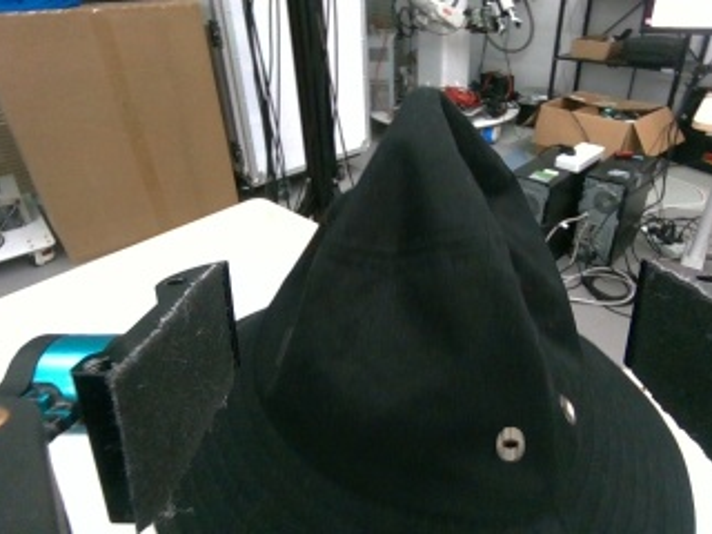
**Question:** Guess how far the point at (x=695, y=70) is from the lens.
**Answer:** 2.30 m

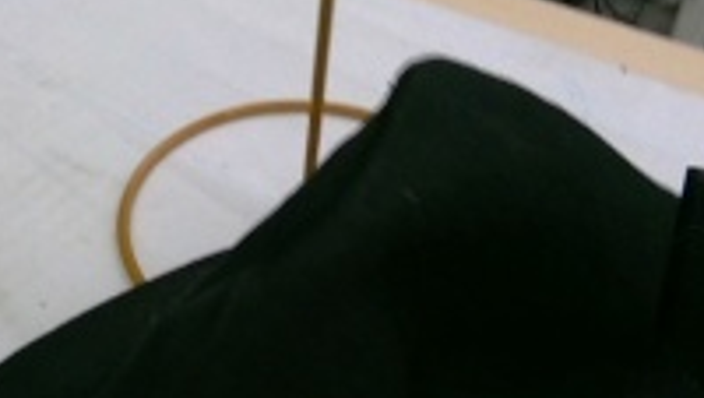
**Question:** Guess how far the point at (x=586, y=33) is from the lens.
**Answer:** 0.46 m

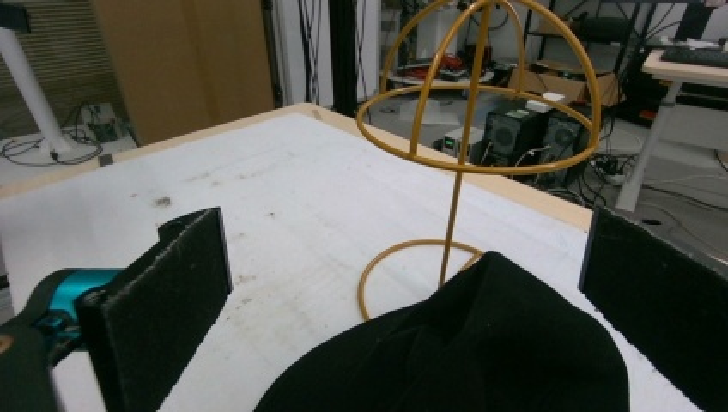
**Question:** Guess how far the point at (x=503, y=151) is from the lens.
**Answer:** 1.64 m

